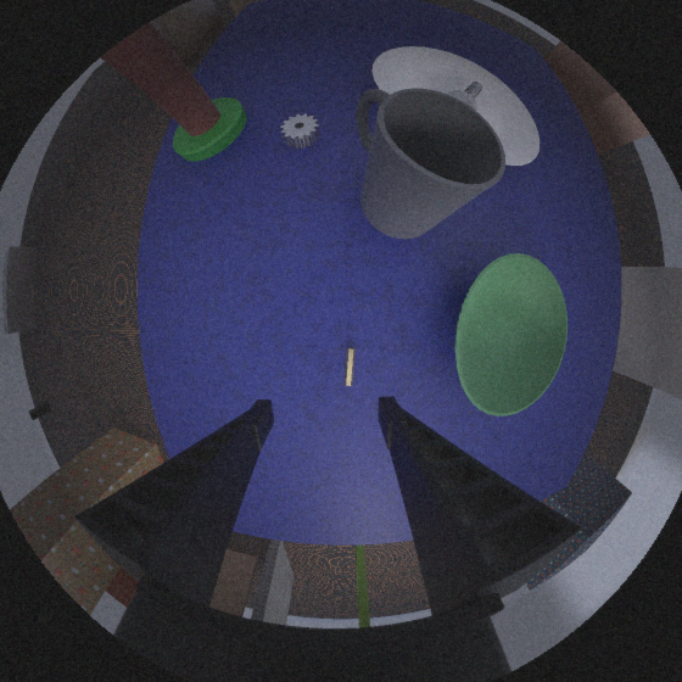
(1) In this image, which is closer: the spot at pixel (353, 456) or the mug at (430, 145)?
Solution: The mug at (430, 145)
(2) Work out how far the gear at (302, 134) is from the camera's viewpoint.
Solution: Approx. 14.9 cm
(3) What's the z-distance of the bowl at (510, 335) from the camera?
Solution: Approx. 19.9 cm
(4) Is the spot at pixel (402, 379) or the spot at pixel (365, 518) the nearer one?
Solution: The spot at pixel (402, 379)
